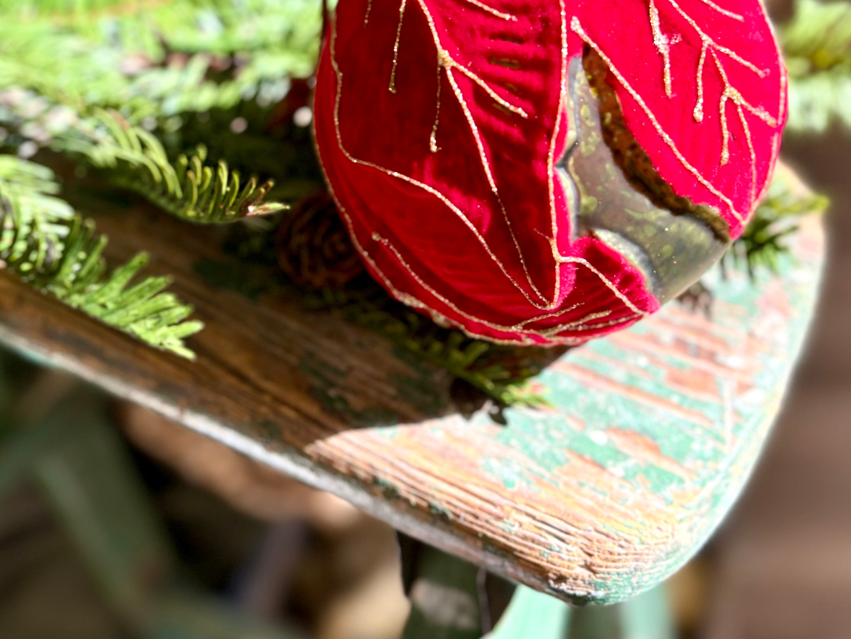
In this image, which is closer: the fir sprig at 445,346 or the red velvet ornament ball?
The red velvet ornament ball.
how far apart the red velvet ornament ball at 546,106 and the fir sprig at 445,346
0.077 metres.
